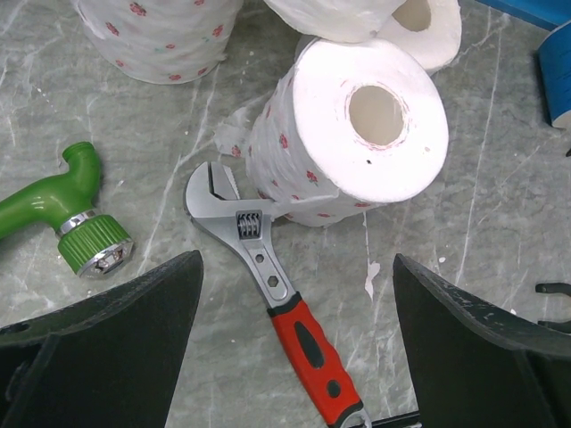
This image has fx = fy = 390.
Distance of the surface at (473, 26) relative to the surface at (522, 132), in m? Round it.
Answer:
0.14 metres
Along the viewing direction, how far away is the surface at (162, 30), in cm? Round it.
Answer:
24 centimetres
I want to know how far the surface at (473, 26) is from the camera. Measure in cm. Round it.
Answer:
44 centimetres
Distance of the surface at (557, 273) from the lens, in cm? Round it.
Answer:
42 centimetres
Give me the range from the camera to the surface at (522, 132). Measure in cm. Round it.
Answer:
44 centimetres
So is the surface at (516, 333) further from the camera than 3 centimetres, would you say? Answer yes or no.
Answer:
yes
